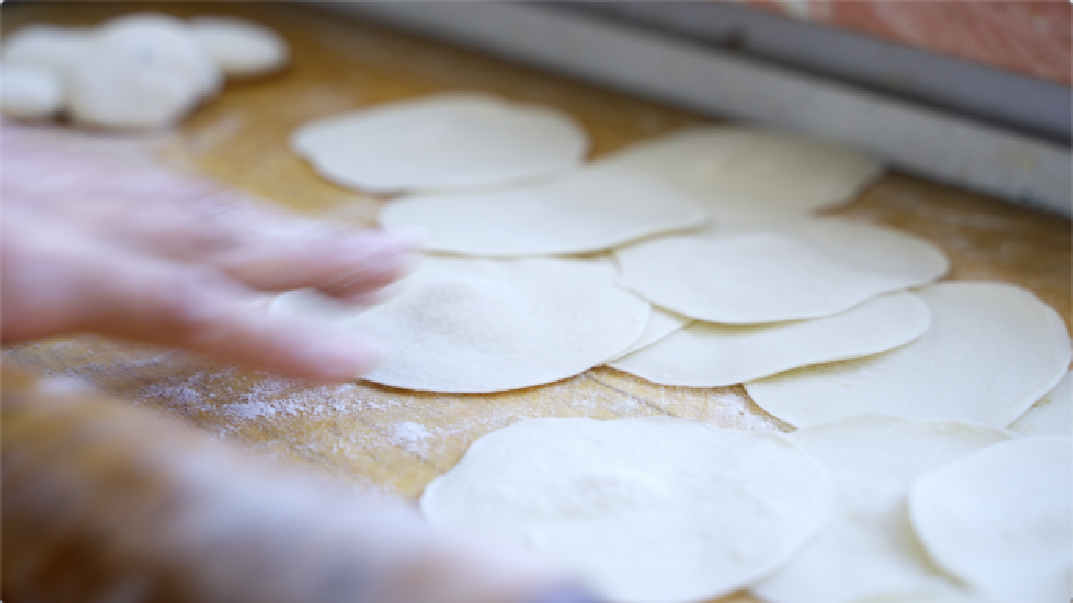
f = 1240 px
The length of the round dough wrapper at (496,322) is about 9.0 centimetres.
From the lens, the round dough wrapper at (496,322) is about 29.8 centimetres away.
